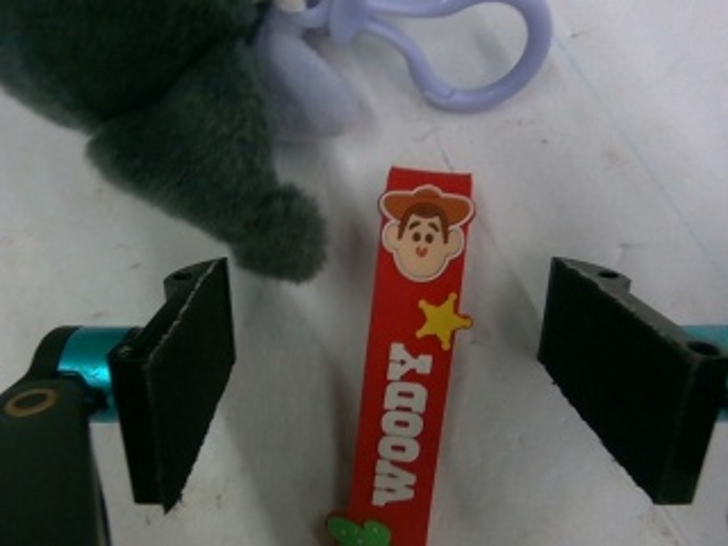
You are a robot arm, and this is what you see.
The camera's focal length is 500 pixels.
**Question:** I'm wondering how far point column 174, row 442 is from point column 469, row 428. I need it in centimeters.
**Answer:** 6.2 cm

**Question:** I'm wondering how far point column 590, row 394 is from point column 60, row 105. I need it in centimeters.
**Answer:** 9.6 cm

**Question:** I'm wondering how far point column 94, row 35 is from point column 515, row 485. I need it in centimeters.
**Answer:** 11.0 cm

